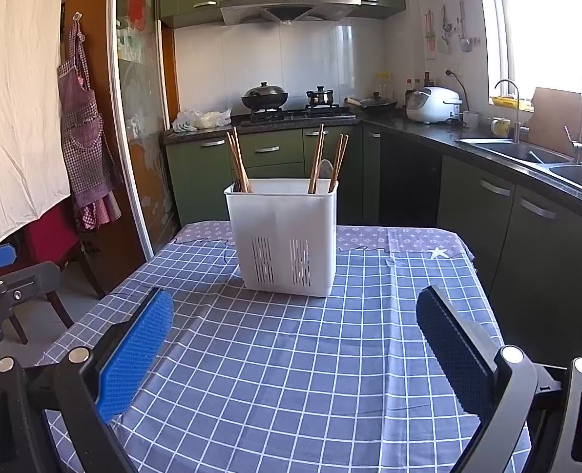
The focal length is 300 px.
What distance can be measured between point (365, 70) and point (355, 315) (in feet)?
7.661

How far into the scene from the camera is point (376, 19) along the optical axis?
6.408ft

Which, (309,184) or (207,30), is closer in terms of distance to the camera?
(309,184)

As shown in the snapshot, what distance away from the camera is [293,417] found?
259 mm

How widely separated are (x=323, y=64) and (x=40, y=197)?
2128mm

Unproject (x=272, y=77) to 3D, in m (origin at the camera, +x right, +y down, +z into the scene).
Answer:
(-0.145, -1.211, 2.077)

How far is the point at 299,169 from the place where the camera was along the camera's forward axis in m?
1.905

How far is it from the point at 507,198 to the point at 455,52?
1.273 metres

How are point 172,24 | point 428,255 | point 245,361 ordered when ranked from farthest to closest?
point 172,24 → point 428,255 → point 245,361

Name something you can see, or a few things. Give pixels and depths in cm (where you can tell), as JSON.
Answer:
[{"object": "white slotted utensil holder", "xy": [286, 236], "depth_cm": 38.6}, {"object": "sink", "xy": [538, 160]}]

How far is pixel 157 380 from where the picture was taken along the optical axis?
0.296 metres

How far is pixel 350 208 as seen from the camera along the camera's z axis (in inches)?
82.28

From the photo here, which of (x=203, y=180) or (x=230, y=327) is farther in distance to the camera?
(x=203, y=180)

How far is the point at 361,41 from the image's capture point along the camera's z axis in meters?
2.030

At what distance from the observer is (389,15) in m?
1.809

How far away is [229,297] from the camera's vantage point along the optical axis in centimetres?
44.1

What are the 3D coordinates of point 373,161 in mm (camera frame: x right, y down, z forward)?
(507, -453, 1760)

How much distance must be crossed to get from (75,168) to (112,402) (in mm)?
1421
